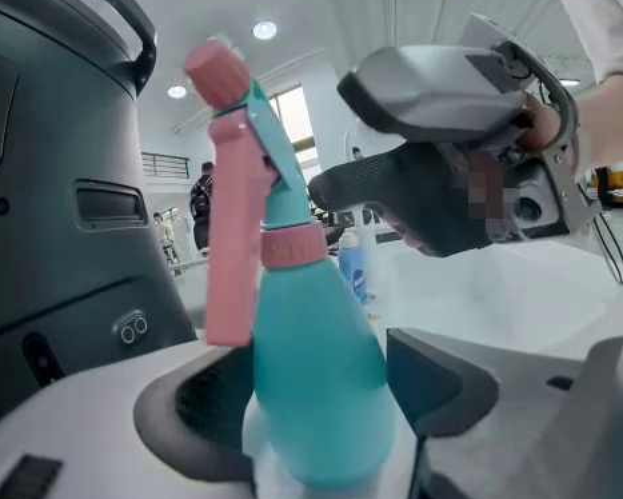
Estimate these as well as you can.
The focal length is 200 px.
[request] Say the depth of the spot at pixel (419,190). (in inches) Roughly is fine.
[reply] 4 inches
[request] is the spot at pixel (383,382) behind the spot at pixel (148,290) depth-wise
Yes or no?
[reply] No
[request] Compute the depth of the spot at pixel (159,76) in camera coordinates. (in inches) Roughly is fine.
[reply] 125 inches
[request] What depth would a depth sensor at the camera report for the spot at pixel (304,398) in inches? Roughly is fine.
[reply] 3 inches
[request] What's the camera's distance to the spot at pixel (378,206) in inches? Roughly is fine.
[reply] 4 inches
